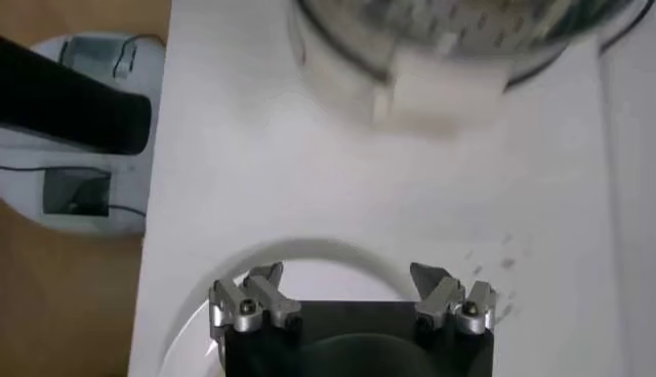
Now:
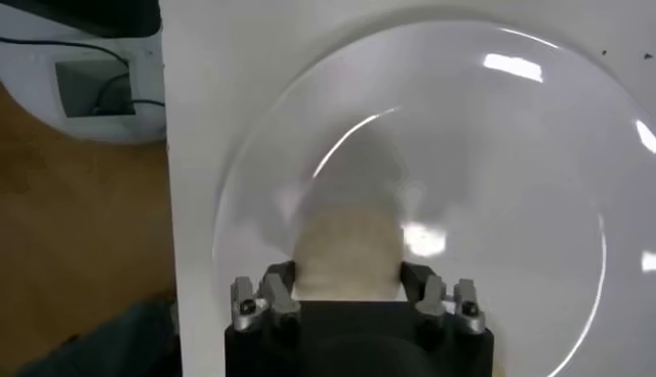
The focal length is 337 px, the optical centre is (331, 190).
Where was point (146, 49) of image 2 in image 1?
[129, 165]
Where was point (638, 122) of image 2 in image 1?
hidden
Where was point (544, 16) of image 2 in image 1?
[381, 244]
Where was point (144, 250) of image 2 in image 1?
[90, 336]
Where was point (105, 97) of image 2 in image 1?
[81, 193]
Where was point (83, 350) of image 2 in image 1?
out of view
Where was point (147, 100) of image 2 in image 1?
[123, 207]
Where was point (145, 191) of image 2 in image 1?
[102, 277]
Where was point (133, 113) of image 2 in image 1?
[107, 215]
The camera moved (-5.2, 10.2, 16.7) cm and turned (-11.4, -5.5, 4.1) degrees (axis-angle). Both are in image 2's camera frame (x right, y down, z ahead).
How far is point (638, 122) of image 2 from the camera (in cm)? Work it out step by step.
Match in image 1: hidden, so can't triangulate
Depth ≈ 22.7 cm
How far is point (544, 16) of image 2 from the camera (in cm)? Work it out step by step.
Match in image 1: (381, 244)
Lens distortion: small
Corrected for the turn = (381, 244) rotated by (11.4, 5.5, -4.1) degrees = (415, 172)
Parallax in y = 172 - 16 = 156 px
Pixels from centre = 172 - 190 = -18 px
Depth = (focal length * move down - pixels from centre * move ahead) / parallax = (337 * 10.2 - (-18) * 16.7) / 156 = (3437.4 - (-300.6)) / 156 = 3738 / 156 = 24.0 cm
